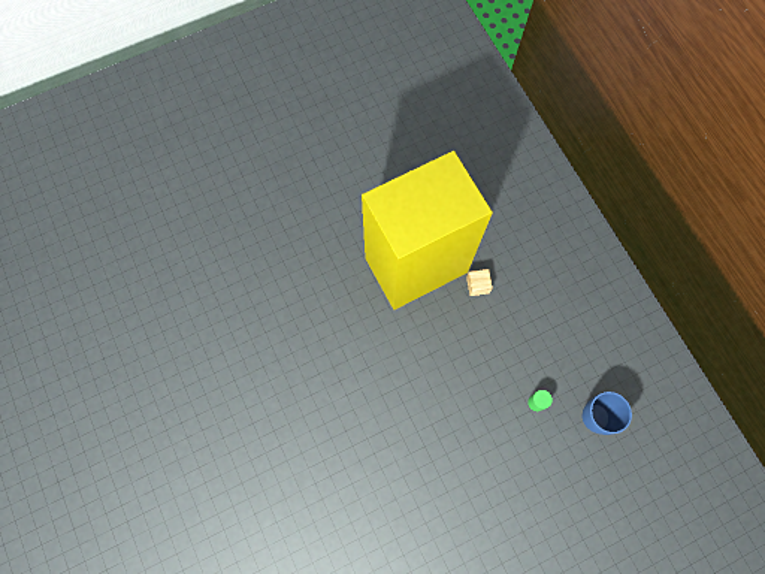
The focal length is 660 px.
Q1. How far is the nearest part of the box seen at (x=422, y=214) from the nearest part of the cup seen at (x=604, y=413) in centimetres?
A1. 20.8 centimeters

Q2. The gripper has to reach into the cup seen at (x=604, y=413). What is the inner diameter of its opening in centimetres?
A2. 4.2 centimeters

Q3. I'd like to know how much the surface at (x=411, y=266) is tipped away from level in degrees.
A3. 90°

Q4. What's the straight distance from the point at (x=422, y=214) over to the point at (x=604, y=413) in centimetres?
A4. 33.9 centimeters

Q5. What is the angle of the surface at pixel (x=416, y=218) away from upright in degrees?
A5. 90°

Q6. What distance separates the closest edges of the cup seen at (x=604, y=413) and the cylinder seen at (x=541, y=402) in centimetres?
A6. 3.7 centimeters

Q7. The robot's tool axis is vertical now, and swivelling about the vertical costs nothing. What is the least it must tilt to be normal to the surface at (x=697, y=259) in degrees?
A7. 90°

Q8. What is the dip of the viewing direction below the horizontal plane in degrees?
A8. 73°

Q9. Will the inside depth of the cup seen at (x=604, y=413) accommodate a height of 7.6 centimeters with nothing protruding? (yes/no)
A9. no

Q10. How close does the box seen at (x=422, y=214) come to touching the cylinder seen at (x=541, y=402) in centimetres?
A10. 16.9 centimeters

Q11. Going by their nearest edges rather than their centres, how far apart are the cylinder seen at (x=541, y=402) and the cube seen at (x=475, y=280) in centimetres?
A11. 13.4 centimeters

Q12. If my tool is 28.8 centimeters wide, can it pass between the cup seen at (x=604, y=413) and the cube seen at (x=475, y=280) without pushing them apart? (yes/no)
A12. no

